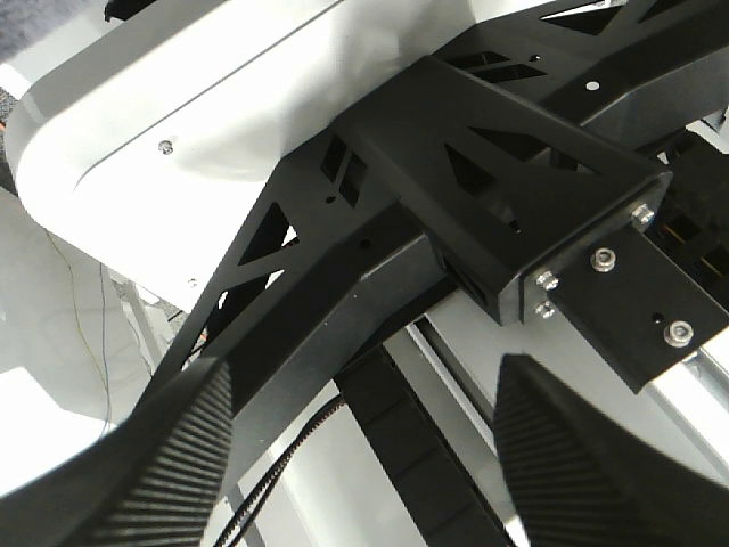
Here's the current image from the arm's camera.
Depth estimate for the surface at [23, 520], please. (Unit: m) The depth is 0.063 m.
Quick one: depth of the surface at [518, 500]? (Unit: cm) Approximately 10.8 cm.
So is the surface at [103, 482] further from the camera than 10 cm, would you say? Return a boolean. False
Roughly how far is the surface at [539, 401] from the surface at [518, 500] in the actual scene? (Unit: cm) That's roughly 2.4 cm.
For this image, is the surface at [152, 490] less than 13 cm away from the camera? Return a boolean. True
